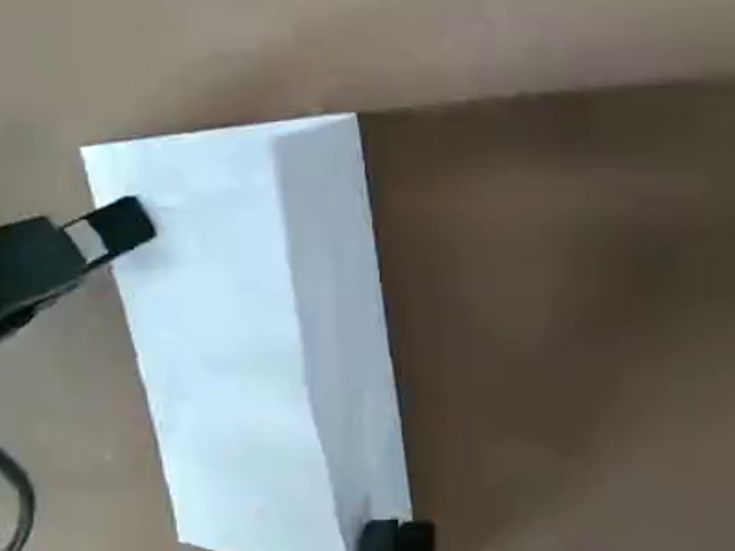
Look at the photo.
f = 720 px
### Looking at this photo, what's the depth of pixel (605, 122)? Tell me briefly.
Roughly 7.6 inches.

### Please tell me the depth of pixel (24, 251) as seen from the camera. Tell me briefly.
Estimated at 10.3 inches.

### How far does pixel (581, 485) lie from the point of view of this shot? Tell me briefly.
Somewhere near 9.2 inches.

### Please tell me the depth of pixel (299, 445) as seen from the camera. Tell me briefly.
Roughly 12.1 inches from the viewpoint.

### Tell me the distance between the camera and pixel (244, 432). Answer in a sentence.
It's about 12.9 inches away.

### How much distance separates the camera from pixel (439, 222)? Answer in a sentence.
It's 9.3 inches away.

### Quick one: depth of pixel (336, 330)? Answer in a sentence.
It's roughly 9.6 inches from the lens.

